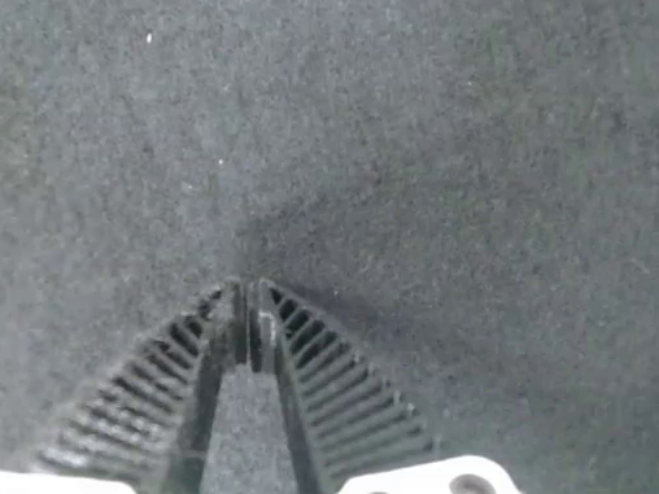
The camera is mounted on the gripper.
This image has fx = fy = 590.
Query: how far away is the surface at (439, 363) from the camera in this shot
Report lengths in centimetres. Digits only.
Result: 14.2
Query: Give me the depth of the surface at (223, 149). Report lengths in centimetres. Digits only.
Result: 13.4
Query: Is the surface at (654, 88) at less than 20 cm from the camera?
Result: yes
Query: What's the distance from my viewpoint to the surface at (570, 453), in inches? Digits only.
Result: 5.8
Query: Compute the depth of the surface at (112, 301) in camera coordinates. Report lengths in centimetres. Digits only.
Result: 13.7
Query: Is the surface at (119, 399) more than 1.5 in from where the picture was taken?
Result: yes
